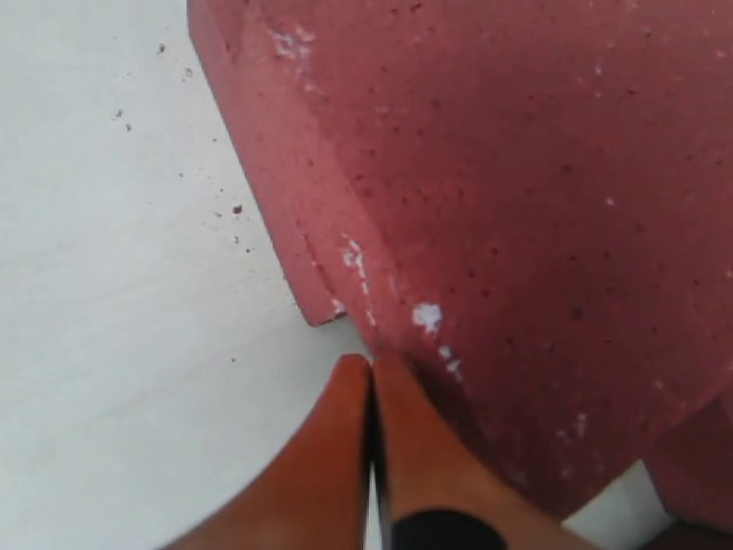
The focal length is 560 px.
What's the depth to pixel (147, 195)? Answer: The depth is 0.196 metres.
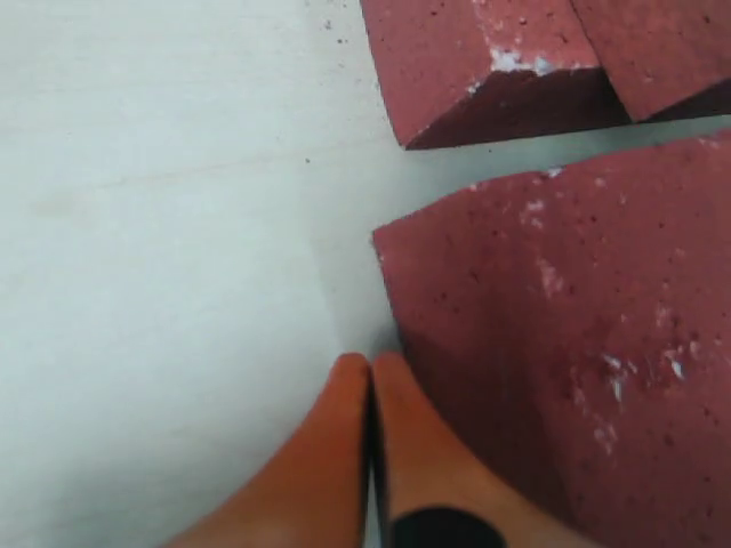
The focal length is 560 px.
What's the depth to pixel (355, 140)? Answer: The depth is 0.157 metres.
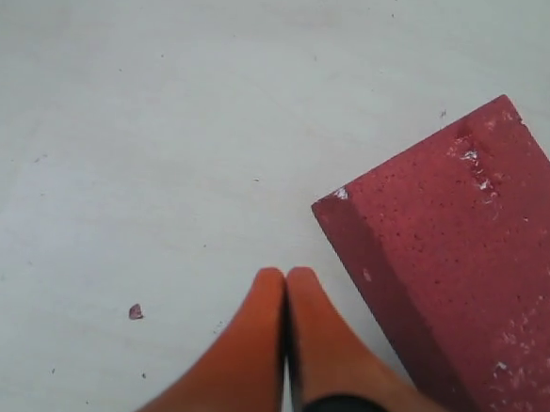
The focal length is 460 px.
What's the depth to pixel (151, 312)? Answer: The depth is 0.232 metres.
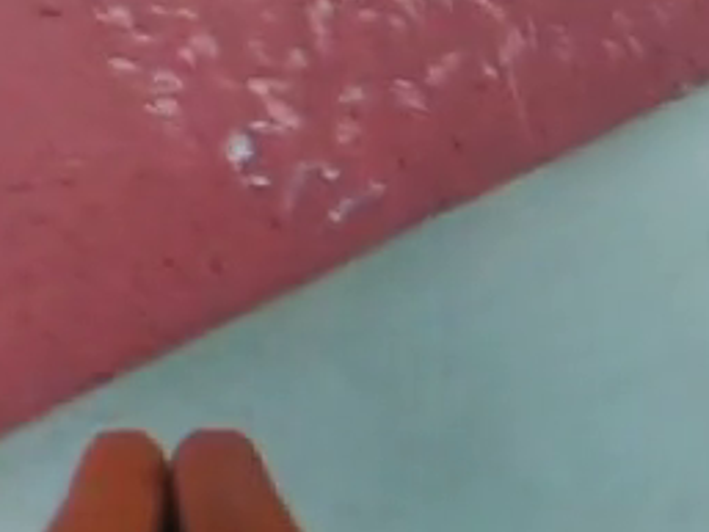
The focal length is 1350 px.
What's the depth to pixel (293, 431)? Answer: The depth is 0.250 metres.
